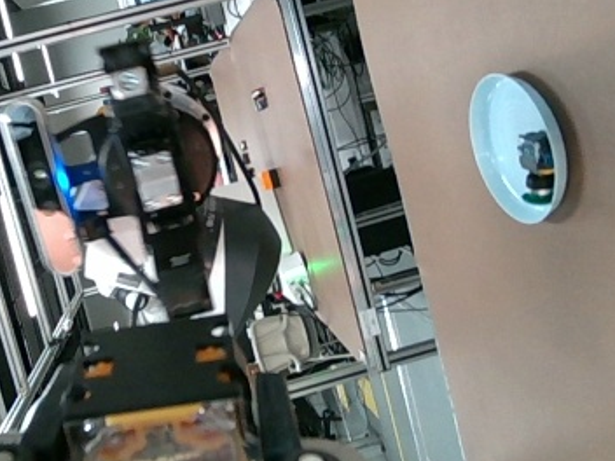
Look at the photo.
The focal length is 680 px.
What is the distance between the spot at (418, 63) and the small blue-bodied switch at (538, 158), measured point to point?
346 mm.
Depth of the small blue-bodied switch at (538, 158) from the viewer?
797 mm.
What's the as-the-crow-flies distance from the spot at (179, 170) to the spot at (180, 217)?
24 mm.
